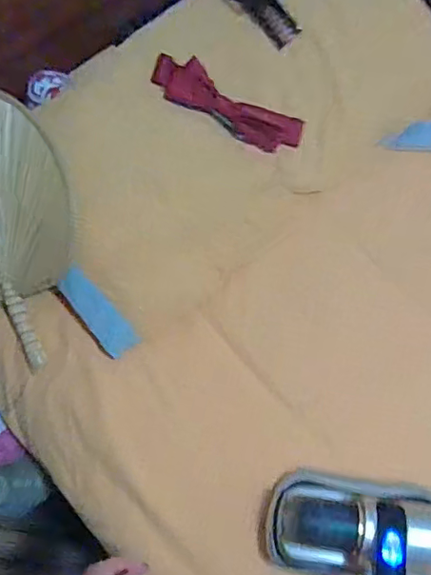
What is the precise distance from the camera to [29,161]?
0.739m

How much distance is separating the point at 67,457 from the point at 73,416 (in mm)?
57

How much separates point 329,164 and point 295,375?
1.008 feet

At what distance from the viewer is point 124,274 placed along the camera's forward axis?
0.752 metres

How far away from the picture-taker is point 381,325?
793 mm

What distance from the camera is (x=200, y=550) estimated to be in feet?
2.365

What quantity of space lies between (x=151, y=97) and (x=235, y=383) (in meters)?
0.397

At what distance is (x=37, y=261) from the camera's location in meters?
0.746

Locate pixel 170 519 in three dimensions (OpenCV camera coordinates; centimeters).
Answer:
(-6.4, 32.6, 73.3)

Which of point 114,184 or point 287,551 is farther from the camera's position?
point 114,184

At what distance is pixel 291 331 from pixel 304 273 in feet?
0.284

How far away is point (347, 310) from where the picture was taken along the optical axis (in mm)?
803

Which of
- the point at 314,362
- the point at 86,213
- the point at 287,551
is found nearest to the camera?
the point at 287,551

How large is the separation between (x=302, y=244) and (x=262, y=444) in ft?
0.973

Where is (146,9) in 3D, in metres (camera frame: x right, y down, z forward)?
(-0.111, -0.442, 0.988)

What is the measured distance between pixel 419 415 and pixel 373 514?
0.769 ft

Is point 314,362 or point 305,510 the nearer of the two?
point 305,510

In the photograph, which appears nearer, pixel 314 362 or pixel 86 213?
pixel 86 213

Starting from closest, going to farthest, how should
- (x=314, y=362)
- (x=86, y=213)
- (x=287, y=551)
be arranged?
1. (x=287, y=551)
2. (x=86, y=213)
3. (x=314, y=362)

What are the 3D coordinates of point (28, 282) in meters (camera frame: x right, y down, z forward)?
(-0.248, -0.002, 0.751)

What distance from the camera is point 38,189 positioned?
29.05 inches

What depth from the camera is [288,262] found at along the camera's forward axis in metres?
0.812

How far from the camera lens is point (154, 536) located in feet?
2.377
